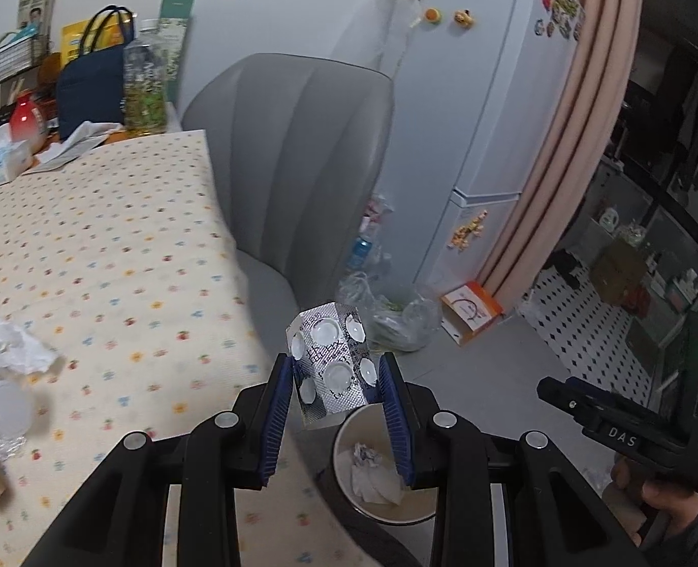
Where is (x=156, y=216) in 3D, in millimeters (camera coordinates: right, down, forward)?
(-201, -71, 279)

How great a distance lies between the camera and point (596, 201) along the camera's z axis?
196.5cm

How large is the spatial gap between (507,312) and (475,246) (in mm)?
448

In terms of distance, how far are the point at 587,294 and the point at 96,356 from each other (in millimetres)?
2614

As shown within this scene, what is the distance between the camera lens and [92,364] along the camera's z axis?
15.3 cm

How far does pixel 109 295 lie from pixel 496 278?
4.697ft

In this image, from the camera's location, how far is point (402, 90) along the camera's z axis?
929 millimetres

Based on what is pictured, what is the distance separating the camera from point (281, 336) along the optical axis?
569mm

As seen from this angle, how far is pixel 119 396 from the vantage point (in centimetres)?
14.6

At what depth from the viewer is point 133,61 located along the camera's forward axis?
0.335m

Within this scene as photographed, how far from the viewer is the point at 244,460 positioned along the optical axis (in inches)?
2.43

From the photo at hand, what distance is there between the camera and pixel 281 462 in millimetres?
152

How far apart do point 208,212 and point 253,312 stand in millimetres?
319

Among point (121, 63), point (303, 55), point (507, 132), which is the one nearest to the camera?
point (121, 63)

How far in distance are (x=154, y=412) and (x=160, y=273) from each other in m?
0.123

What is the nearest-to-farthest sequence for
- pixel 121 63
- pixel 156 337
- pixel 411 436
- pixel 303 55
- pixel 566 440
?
pixel 411 436 → pixel 156 337 → pixel 121 63 → pixel 303 55 → pixel 566 440

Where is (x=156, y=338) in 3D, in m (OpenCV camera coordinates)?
(-0.133, 0.038, 0.185)

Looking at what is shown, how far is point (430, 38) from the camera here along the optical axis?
2.459 ft

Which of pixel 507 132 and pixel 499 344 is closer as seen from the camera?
pixel 507 132

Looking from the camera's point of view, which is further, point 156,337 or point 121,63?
point 121,63

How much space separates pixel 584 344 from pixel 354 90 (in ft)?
5.986

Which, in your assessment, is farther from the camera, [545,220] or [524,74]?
[545,220]

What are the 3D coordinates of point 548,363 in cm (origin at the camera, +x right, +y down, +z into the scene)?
(98.8, 38.8, 127.5)
